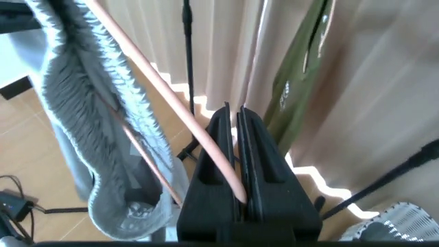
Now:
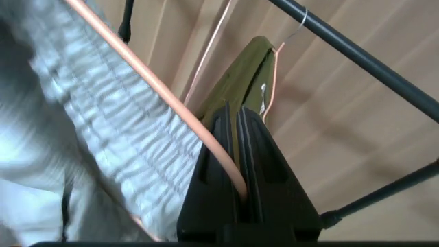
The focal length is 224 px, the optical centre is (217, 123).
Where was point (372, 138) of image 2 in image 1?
out of view
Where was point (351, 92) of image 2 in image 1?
out of view
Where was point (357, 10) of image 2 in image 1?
out of view
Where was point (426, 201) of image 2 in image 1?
out of view
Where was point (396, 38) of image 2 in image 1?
out of view
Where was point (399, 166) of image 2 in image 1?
out of view
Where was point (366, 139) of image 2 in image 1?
out of view
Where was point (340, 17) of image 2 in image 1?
out of view
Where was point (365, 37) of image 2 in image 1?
out of view
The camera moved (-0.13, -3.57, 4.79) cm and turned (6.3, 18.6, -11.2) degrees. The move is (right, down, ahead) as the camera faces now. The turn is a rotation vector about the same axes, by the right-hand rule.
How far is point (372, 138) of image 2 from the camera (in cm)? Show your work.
Same point in image 1: out of view, so can't triangulate
Depth by eye ≈ 58.9 cm
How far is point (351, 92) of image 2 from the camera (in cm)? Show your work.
Same point in image 1: out of view, so can't triangulate
Depth by eye ≈ 54.5 cm
